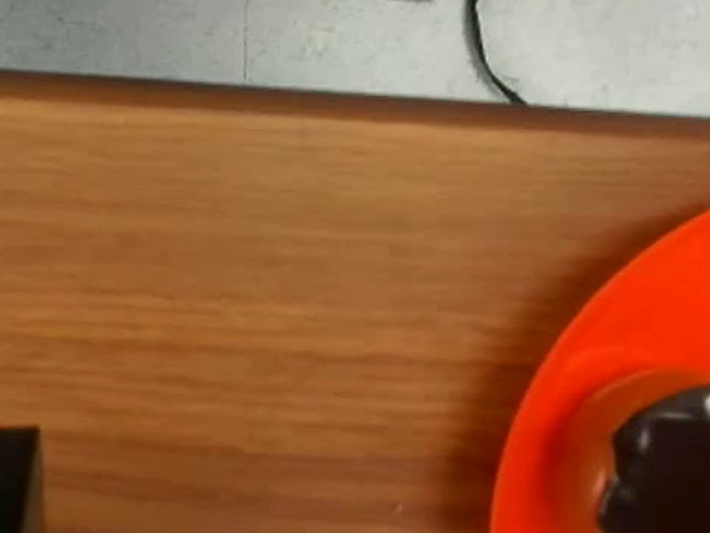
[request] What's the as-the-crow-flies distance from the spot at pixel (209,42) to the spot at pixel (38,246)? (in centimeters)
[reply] 76.2 cm
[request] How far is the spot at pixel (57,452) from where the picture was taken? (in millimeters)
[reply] 269 mm
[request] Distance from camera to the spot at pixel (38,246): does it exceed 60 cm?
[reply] no
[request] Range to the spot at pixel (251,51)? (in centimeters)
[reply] 100.9 cm
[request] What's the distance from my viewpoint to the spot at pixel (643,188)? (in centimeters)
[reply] 30.3 cm
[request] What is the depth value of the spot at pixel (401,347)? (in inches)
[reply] 11.4 in
